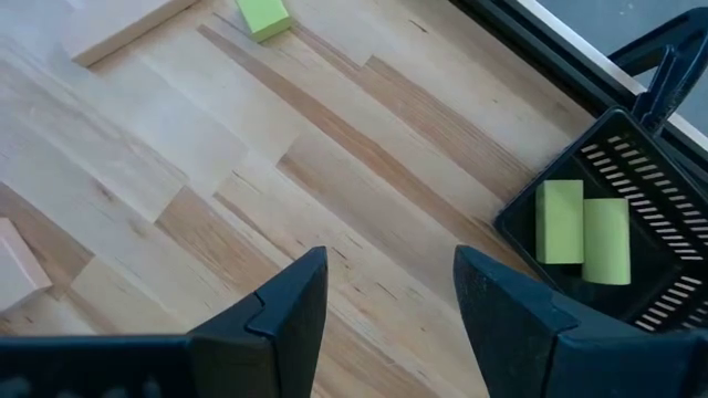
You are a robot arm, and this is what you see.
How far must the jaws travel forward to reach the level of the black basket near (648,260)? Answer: ~5.8 inches
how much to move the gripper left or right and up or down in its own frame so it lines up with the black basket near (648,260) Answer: right by 8.4 inches and down by 3.3 inches
